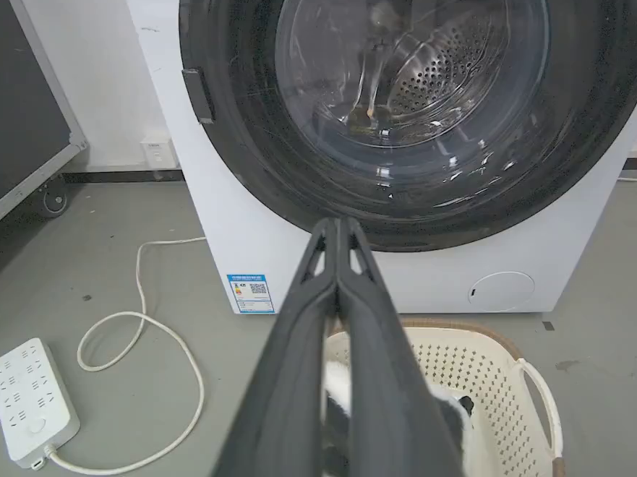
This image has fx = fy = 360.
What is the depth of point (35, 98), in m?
0.919
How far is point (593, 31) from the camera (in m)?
0.342
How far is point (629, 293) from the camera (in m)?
0.716
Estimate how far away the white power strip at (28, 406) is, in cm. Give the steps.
Actual span: about 10.5 cm
Edge pixels: (0, 419), (65, 391)
Span in the image = sqrt((65 - 0)^2 + (419 - 391)^2) = 71 px
Depth = focal length * actual span / span in the image = 360 * 10.5 / 71 = 53.2 cm
